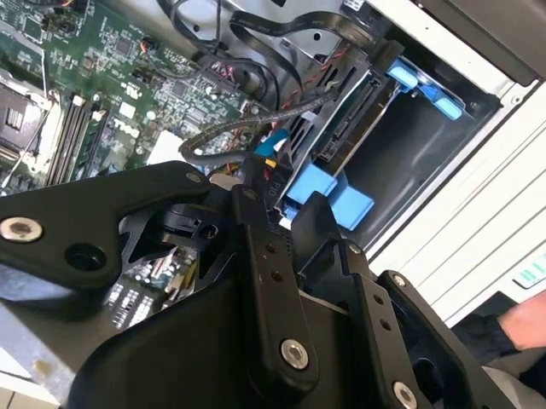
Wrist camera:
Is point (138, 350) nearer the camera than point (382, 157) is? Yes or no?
yes
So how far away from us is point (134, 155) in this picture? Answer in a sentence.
Along the camera's viewing axis, point (134, 155) is 353 millimetres out.
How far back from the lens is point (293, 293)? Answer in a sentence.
Point (293, 293) lies at roughly 81 millimetres from the camera.
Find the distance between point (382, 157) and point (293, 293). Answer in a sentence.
The direct distance between point (382, 157) and point (293, 293) works out to 219 millimetres.
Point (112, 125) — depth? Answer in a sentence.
In camera coordinates, point (112, 125) has a depth of 339 millimetres.
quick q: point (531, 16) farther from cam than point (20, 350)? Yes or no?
yes
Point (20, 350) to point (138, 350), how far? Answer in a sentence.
The distance separating point (20, 350) and point (138, 350) is roughly 24 millimetres.
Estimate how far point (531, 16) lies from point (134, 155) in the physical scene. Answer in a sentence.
As the crow flies, point (134, 155) to point (531, 16) is 332 millimetres.
